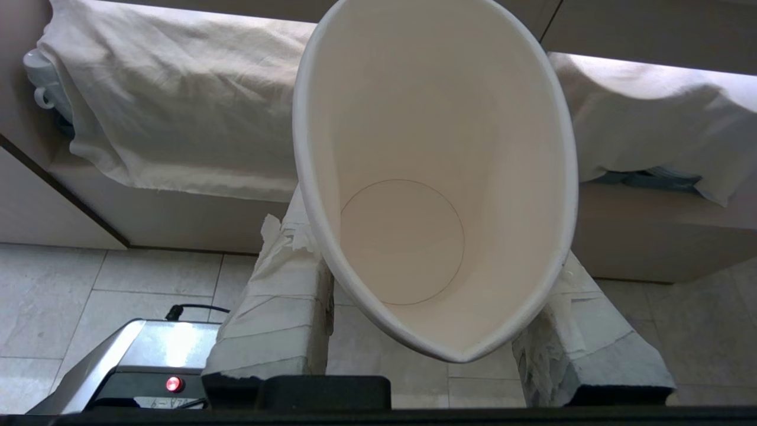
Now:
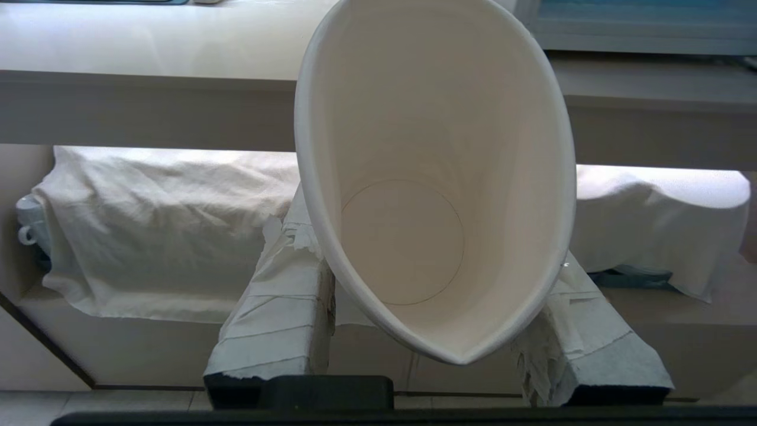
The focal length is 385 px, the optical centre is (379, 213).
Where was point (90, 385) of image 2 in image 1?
[125, 245]
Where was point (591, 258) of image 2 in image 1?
[630, 159]
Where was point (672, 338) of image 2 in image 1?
[678, 236]
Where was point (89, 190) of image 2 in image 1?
[103, 49]
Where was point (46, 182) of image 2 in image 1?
[49, 35]
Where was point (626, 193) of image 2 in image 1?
[690, 94]
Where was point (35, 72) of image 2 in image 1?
out of view
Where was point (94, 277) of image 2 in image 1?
[123, 146]
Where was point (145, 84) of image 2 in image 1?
out of view
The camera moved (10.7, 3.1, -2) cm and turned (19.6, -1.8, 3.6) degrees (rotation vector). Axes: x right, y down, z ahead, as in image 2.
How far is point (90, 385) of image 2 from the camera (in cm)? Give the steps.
Same point in image 1: (125, 245)
Lens distortion: small
With the camera's turn undone = (125, 245) rotated by (-19.6, 1.8, -3.6) degrees = (125, 403)
Parallax in x = 125 - 90 = 35 px
Pixels from centre = 125 - 379 = -254 px
Depth = (focal length * move right - pixels from centre * move ahead) / parallax = (385 * 10.7 - (-254) * (-2)) / 35 = (4119.5 - 508) / 35 = 3611.5 / 35 = 103.2 cm
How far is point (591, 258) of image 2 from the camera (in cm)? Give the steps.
Same point in image 1: (630, 159)
Lens distortion: small
With the camera's turn undone = (630, 159) rotated by (-19.6, 1.8, -3.6) degrees = (649, 276)
Parallax in x = 649 - 591 = 58 px
Pixels from centre = 649 - 379 = 270 px
Depth = (focal length * move right - pixels from centre * move ahead) / parallax = (385 * 10.7 - 270 * (-2)) / 58 = (4119.5 - (-540)) / 58 = 4659.5 / 58 = 80.3 cm
